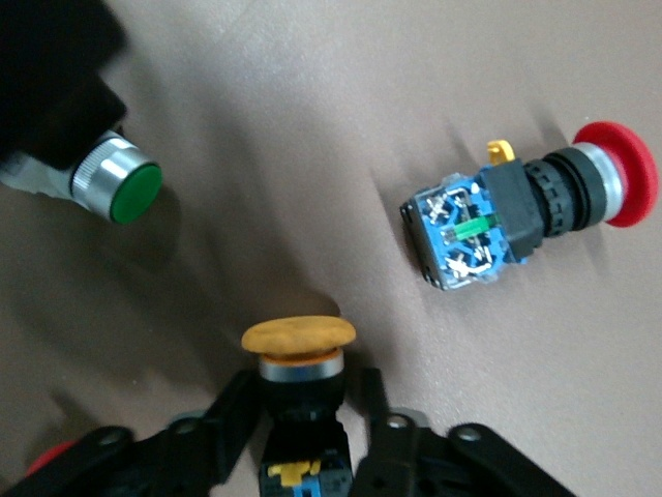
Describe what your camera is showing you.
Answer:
Several industrial push buttons with differently coloured caps lie on a greyish-beige surface, with black gripper fingers around one of them at the bottom.
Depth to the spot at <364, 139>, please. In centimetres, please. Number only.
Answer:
15.9
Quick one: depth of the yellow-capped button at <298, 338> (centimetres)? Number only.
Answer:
12.3
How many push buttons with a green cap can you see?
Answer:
I can see one push button with a green cap.
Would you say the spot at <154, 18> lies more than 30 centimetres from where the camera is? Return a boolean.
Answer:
False
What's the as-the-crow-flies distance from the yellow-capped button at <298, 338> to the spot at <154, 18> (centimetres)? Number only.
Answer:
13.8
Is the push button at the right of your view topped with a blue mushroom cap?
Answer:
No, its cap is red.
